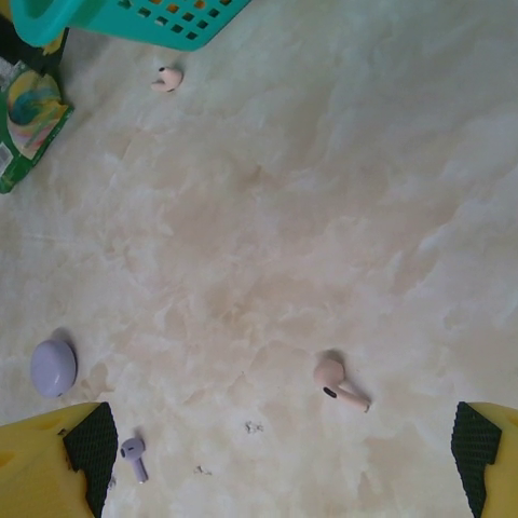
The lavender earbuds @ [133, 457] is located 25 cm from the end effector's fingertips.
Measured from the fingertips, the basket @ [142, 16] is 25 cm away.
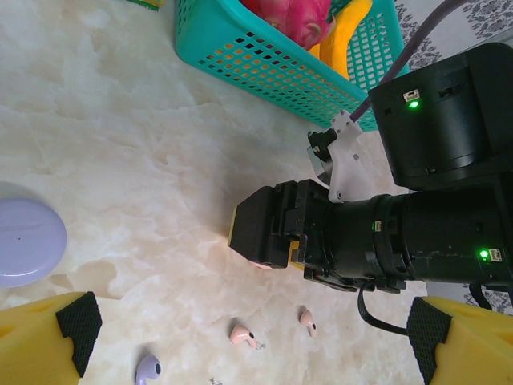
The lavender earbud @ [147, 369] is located 16 cm from the end effector's fingertips.
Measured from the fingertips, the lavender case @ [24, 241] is 15 cm away.
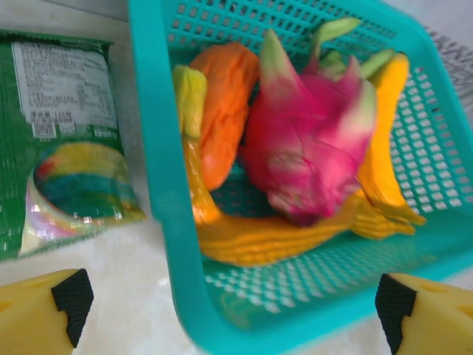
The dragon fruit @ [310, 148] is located 13 cm from the end effector's fingertips.
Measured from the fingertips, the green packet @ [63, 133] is 15 cm away.
